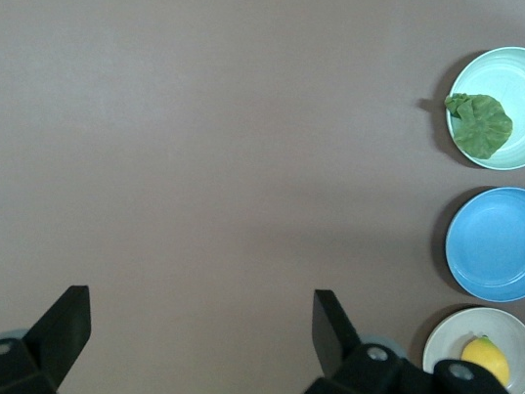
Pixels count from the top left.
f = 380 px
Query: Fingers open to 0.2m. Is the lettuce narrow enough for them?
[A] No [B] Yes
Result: B
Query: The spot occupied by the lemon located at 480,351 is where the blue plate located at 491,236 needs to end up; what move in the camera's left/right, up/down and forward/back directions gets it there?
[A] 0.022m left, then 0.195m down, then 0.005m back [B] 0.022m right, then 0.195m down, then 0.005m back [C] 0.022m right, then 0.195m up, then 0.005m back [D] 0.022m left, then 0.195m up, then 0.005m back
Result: A
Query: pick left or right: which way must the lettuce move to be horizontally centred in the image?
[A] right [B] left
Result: B
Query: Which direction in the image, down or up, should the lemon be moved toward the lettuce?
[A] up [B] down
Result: A
